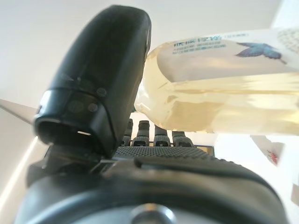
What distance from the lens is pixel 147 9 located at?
195mm

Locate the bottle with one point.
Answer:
(223, 88)

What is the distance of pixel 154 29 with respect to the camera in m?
0.22
